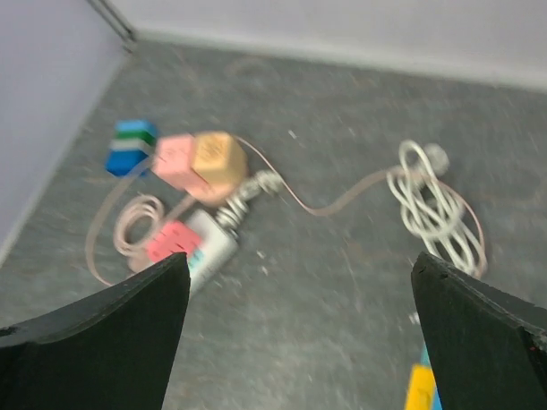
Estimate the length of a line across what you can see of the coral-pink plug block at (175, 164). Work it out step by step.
Actual size ~ 8.1 cm
Opposite edges: (168, 136), (182, 189)
Size in the image = sqrt((182 - 168)**2 + (189 - 136)**2) = 55 px
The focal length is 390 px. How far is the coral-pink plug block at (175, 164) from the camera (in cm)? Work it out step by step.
Distance = focal length * actual size / size in the image = 390 * 8.1 / 55 = 57.4 cm
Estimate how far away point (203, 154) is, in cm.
55.3
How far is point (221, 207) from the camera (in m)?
0.616
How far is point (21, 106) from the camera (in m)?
0.749
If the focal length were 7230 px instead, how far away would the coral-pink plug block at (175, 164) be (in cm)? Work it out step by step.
Distance = focal length * actual size / size in the image = 7230 * 8.1 / 55 = 1064.8 cm
